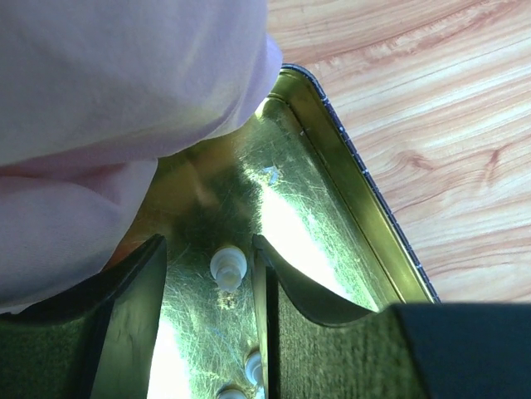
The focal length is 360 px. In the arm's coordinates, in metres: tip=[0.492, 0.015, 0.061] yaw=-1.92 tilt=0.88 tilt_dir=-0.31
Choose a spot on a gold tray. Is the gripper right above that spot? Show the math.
Gold tray: at (338, 141)
Spot straight below the gripper: (213, 236)
Offset right in the image ~ 0.051 m
Offset up in the image ~ 0.041 m
Image right, in the arm's axes = (cos(yaw), sin(yaw)) = (cos(-1.92), sin(-1.92)) = (-0.342, -0.940)
Image up, in the arm's axes = (-sin(yaw), cos(yaw)) = (0.940, -0.342)
Move = offset right * image right + offset up * image up = 0.051 * (-0.342, -0.940) + 0.041 * (0.940, -0.342) = (0.021, -0.062) m
Target = tip + move = (0.492, 0.015) + (0.021, -0.062) = (0.513, -0.047) m
Length of the move = sqrt(0.021**2 + (-0.062)**2) = 0.065 m
Lined up (within 0.02 m)? 0.065 >= 0.02, so no
